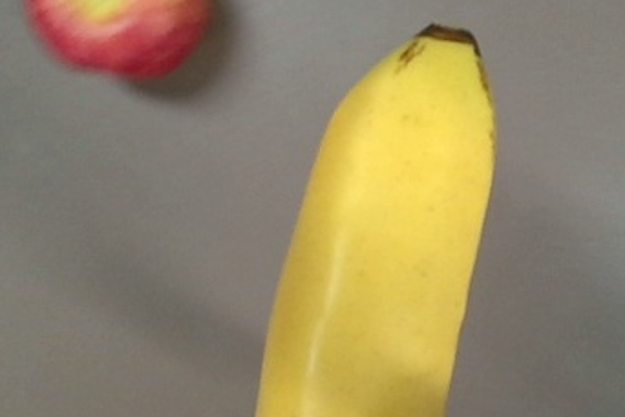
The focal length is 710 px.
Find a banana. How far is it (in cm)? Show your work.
Pixel: (375, 278)
Opposite edges: (267, 343), (451, 369)
Size in pixels = √((451 − 267)² + (369 − 343)²) = 186 px
Actual size ≈ 3.6 cm
Depth = focal length × actual size ÷ size in pixels = 710 × 3.6 ÷ 186 = 13.7 cm
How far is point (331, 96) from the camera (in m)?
0.362
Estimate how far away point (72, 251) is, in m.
0.380
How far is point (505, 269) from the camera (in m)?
0.376
